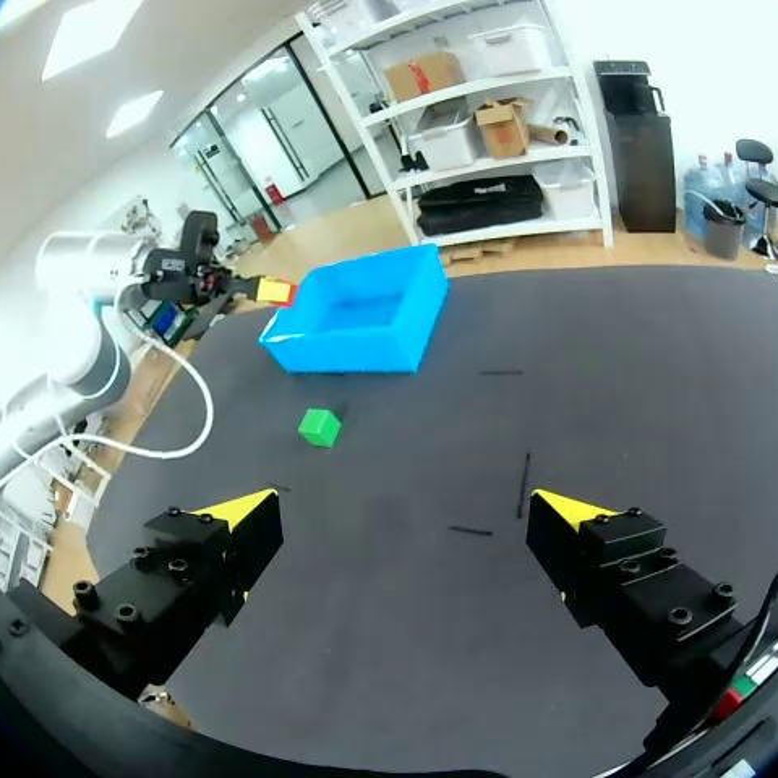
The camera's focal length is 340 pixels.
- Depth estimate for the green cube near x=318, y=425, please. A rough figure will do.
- roughly 36 cm
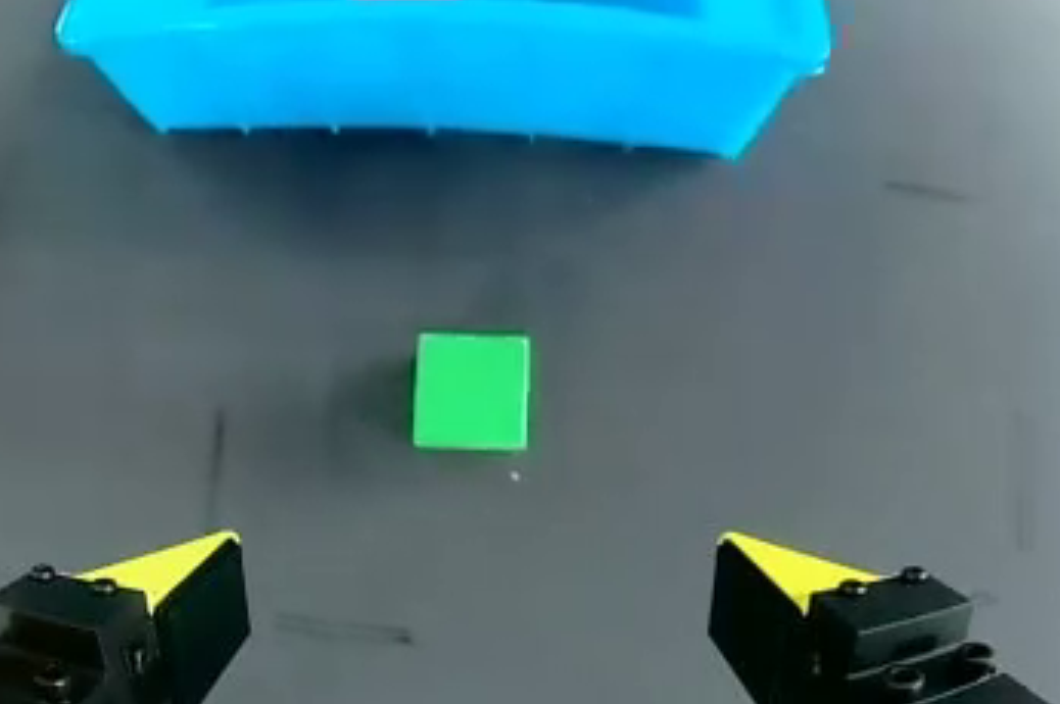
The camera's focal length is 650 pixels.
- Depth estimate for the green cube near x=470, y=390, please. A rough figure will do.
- roughly 17 cm
